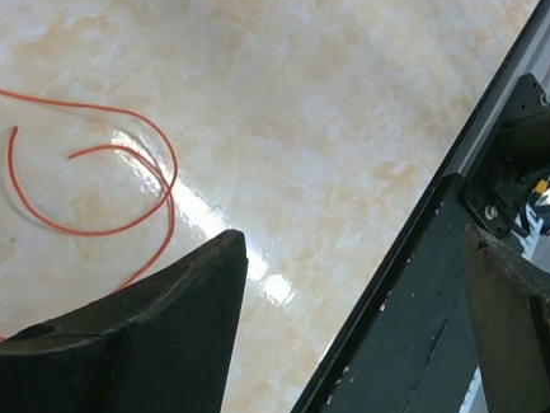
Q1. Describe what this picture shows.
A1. Two dark gripper fingers hover over a shiny cream marbled surface with a thin orange wire curled on the left and a black frame with a bolted bracket along the right.

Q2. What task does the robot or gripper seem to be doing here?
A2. Possibly picking up or handling a wire

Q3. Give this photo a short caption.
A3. Orange wire on a marbled surface

Q4. Find: distance between gripper tips and the point located at (407, 355). [cm] Tell me briefly.
A4. Around 26.6 cm, I'd say.

